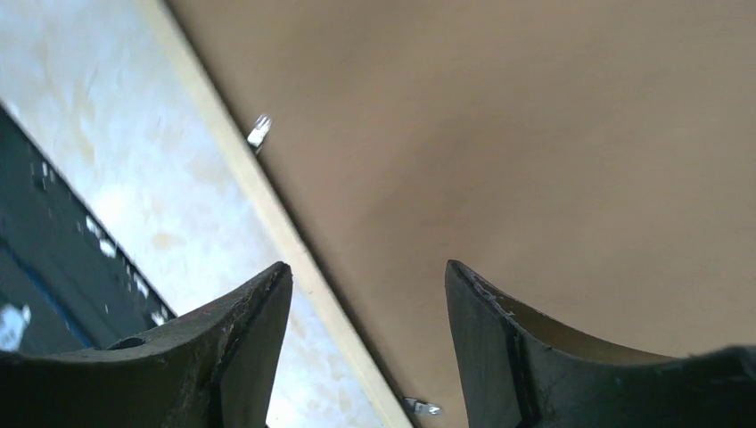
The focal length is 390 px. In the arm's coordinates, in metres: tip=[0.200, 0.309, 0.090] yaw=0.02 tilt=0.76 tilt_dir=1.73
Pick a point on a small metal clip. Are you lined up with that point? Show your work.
Small metal clip: pixel (423, 409)
Where the gripper would land if lowered straight down: (385, 239)
Error right in the picture ≈ 0.024 m
Error up in the picture ≈ -0.102 m
Picture right, in the arm's axes = (cos(yaw), sin(yaw)) = (cos(0.02), sin(0.02)) = (1.000, 0.020)
Picture up, in the arm's axes = (-sin(yaw), cos(yaw)) = (-0.020, 1.000)
Move = error right · picture right + error up · picture up = 0.024 · (1.000, 0.020) + (-0.102) · (-0.020, 1.000) = (0.026, -0.102) m
New position = tip + move = (0.200, 0.309) + (0.026, -0.102) = (0.226, 0.207) m
Distance to move = √(0.026² + (-0.102)²) = 0.105 m
Lined up (within 0.02 m)? 0.105 ≥ 0.02, so no
